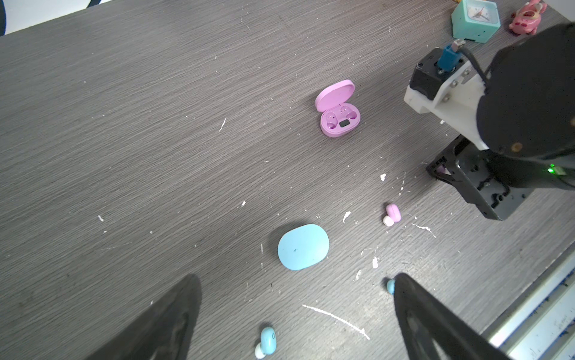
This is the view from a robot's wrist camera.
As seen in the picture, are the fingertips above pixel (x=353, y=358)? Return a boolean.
True.
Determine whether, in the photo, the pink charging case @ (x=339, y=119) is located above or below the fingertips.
In the photo, the pink charging case @ (x=339, y=119) is above the fingertips.
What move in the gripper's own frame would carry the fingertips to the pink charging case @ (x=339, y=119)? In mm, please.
The fingertips will meet the pink charging case @ (x=339, y=119) after a gripper-frame move of 65mm right, 23mm up and 222mm forward.
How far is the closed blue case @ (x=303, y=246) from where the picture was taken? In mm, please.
From the viewpoint of this photo, the closed blue case @ (x=303, y=246) is 221mm away.
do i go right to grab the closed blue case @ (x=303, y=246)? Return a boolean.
True
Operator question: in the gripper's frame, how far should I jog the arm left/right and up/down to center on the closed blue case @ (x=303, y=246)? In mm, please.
In the tool frame, pointing the fingers straight at the closed blue case @ (x=303, y=246) calls for a shift of 11mm right and 79mm down.
